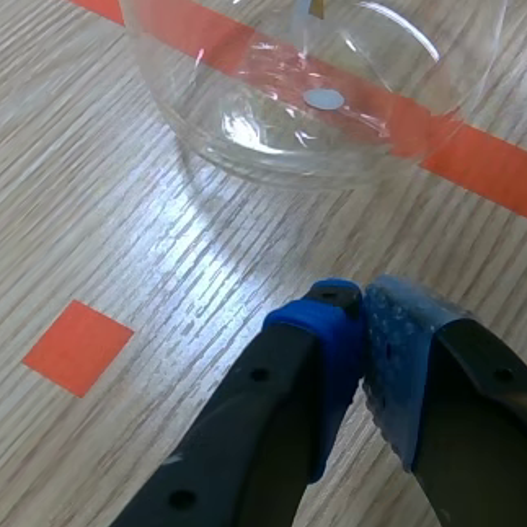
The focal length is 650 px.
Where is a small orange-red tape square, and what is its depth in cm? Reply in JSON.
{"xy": [80, 345], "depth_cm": 15.8}
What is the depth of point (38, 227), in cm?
17.6
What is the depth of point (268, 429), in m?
0.080
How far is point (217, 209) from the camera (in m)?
0.174
